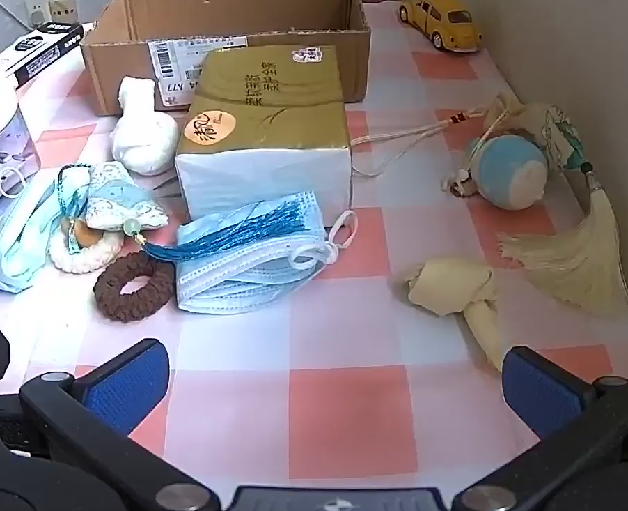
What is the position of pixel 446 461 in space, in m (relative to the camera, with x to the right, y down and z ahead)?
(0.056, 0.090, 0.207)

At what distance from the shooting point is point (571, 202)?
323mm

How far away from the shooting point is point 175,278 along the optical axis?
0.897ft

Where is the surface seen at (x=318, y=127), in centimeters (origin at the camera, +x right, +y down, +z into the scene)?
(0.2, -6.9, 27.7)

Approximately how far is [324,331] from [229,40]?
0.745ft

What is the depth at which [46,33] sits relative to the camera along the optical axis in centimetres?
50.3

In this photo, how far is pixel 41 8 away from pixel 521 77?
1407 millimetres

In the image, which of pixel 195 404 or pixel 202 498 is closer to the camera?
pixel 202 498

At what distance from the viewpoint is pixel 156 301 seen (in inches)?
10.37

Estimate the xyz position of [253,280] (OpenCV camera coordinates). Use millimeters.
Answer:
(-30, 13, 257)

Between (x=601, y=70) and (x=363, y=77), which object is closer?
(x=601, y=70)

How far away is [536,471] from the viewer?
0.197 ft

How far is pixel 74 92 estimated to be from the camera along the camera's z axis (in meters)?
0.441

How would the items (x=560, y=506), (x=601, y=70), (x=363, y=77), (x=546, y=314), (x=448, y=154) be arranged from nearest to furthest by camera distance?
(x=560, y=506) → (x=546, y=314) → (x=601, y=70) → (x=448, y=154) → (x=363, y=77)

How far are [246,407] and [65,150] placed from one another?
0.268 m

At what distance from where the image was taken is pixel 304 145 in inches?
10.54

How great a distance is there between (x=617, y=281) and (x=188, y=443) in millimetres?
248

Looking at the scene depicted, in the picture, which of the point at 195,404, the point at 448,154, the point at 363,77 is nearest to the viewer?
the point at 195,404

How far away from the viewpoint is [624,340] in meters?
0.243

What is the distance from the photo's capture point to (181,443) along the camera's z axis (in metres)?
0.217

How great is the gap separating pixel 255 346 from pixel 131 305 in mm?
70

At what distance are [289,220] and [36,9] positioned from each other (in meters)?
1.448

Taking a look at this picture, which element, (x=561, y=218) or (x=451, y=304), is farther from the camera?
(x=561, y=218)
